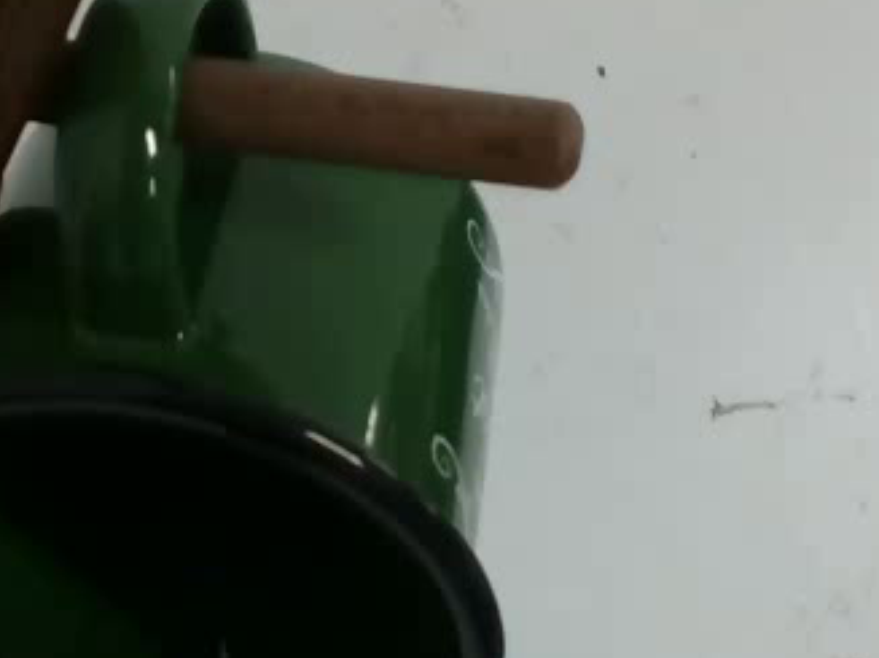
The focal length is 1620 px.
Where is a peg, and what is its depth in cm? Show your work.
Location: (380, 119)
Edge pixels: (187, 92), (580, 153)
Size in pixels = √((580 - 187)² + (153 - 92)²) = 398 px
Real size ≈ 4.4 cm
Depth = focal length × real size / size in pixels = 1620 × 4.4 / 398 = 17.9 cm
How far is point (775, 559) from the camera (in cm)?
39.6
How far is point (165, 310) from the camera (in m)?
0.183
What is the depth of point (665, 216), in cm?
42.7
